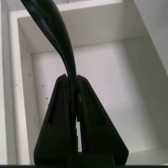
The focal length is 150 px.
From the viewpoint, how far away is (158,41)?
218 millimetres

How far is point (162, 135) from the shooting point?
367mm

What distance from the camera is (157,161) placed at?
24.6 cm

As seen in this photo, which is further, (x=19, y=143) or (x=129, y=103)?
(x=129, y=103)

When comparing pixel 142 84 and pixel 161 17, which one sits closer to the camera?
pixel 161 17

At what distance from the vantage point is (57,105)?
0.294 ft

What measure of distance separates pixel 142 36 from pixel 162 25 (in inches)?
10.36

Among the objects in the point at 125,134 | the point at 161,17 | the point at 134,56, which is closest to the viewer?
the point at 161,17

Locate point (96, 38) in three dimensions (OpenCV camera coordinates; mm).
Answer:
(31, -122, 411)

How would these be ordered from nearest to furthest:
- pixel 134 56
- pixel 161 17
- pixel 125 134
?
pixel 161 17 → pixel 125 134 → pixel 134 56

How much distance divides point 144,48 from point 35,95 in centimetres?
31.9

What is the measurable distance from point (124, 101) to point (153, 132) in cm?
9.1

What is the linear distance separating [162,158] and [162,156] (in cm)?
1.7

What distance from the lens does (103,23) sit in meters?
0.36

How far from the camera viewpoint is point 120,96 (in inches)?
15.42

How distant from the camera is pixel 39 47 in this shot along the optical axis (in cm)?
39.2

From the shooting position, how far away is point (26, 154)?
0.21m

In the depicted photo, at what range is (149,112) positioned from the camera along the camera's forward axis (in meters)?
0.38

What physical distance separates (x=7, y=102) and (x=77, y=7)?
22.8cm

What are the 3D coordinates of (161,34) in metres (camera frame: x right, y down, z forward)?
(0.098, -0.063, 0.210)

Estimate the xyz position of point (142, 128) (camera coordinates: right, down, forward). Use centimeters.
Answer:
(13.2, 10.2, 36.9)

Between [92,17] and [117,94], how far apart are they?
19.2 centimetres

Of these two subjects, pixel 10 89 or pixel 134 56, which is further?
pixel 134 56
